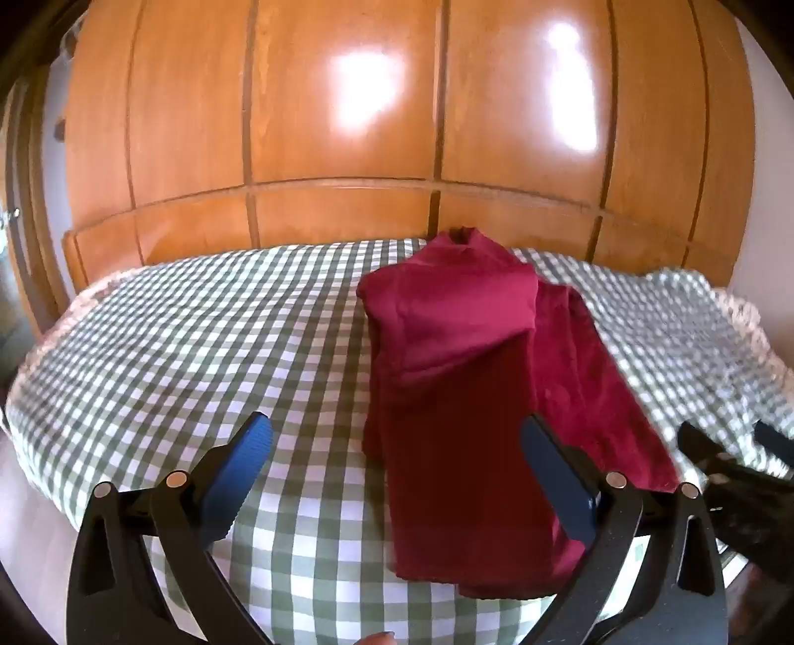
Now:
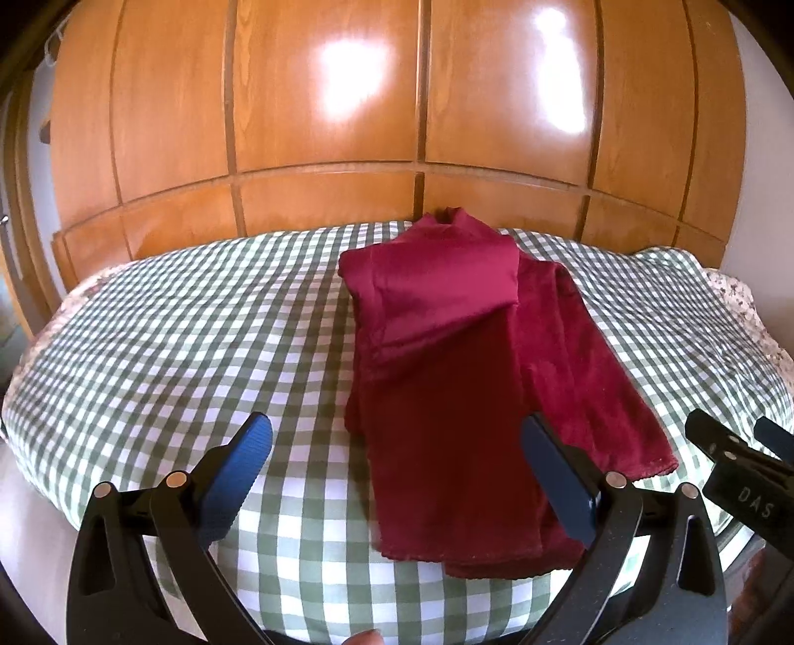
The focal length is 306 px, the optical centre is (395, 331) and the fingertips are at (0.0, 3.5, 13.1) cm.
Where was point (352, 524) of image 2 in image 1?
[367, 545]
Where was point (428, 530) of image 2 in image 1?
[442, 552]
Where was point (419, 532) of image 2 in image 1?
[434, 554]
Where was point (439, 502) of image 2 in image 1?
[455, 525]
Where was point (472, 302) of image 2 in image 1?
[491, 329]
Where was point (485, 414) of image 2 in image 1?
[502, 440]
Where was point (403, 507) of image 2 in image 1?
[419, 530]
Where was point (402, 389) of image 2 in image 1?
[421, 414]
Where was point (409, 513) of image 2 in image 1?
[425, 535]
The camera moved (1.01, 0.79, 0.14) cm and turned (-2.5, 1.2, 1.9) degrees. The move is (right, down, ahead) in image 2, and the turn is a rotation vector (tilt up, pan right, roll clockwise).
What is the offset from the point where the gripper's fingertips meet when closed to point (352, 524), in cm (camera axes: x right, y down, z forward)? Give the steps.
Same point in image 1: (367, 545)
Lens distortion: too large to triangulate
Depth ≈ 16.2 cm
Right of the camera ≈ -2.7 cm
Down from the camera ≈ 12.0 cm
From the fingertips = (right, down, depth) - fingertips = (-2.7, 12.0, 16.2) - (0.0, 3.5, 13.1) = (-2.7, 8.5, 3.1) cm
Between the fingers? no
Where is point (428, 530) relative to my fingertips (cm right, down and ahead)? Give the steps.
Same point in image 1: (442, 552)
Lens distortion: too large to triangulate
Depth ≈ 14.7 cm
Right of the camera ≈ 1.9 cm
Down from the camera ≈ 11.3 cm
From the fingertips = (right, down, depth) - fingertips = (1.9, 11.3, 14.7) - (0.0, 3.5, 13.1) = (1.9, 7.8, 1.6) cm
Between the fingers? no
